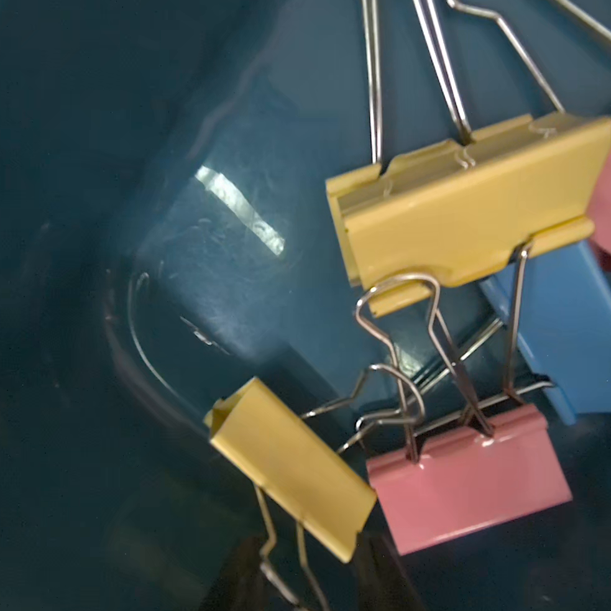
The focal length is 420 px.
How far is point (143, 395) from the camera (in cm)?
12.5
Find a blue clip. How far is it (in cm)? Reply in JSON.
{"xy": [577, 342], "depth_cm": 10.8}
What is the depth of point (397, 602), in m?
0.072
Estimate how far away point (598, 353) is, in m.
0.108
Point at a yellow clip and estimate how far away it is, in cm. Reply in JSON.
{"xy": [261, 436], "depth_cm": 10.4}
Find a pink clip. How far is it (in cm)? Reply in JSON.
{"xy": [482, 482], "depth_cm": 11.6}
